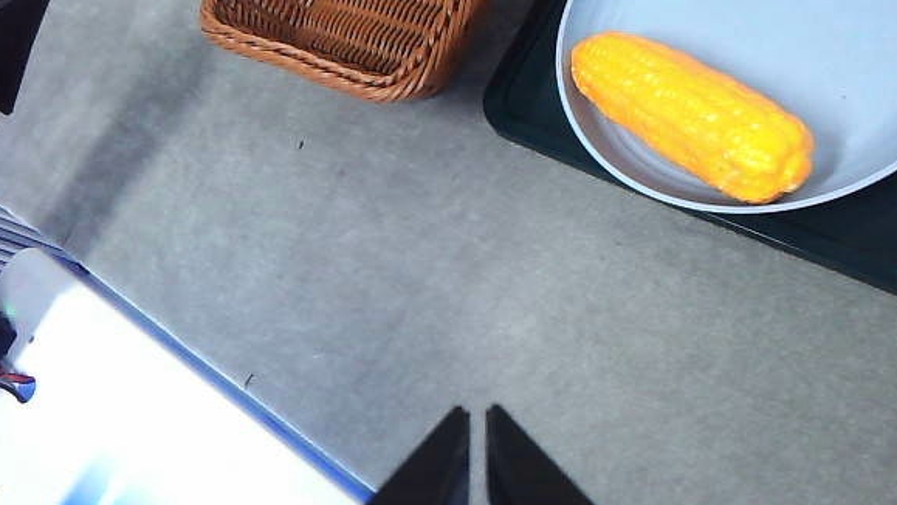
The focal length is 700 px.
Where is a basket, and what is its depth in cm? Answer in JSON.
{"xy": [363, 8], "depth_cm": 46.6}
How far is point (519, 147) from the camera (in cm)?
39.7
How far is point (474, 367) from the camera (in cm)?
36.5
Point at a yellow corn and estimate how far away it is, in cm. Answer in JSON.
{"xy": [694, 113], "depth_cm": 31.4}
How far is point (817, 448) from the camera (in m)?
0.294
